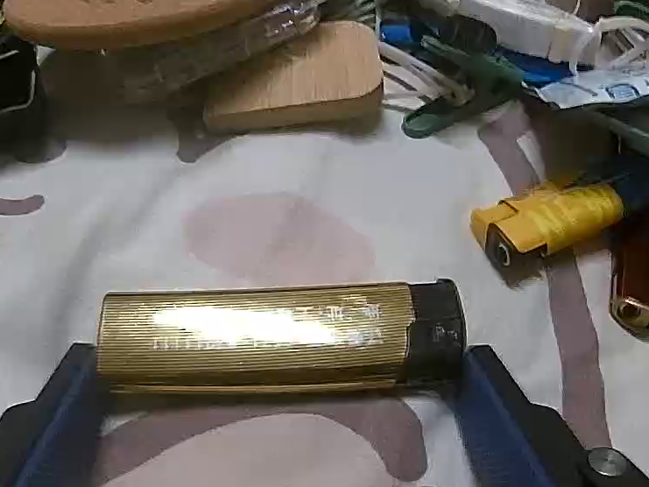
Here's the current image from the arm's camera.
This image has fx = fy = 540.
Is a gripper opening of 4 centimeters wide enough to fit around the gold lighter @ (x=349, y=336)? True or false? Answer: true
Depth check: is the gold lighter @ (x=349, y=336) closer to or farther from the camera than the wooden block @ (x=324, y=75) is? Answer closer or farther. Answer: closer
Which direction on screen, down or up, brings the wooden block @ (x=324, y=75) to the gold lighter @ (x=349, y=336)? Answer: down
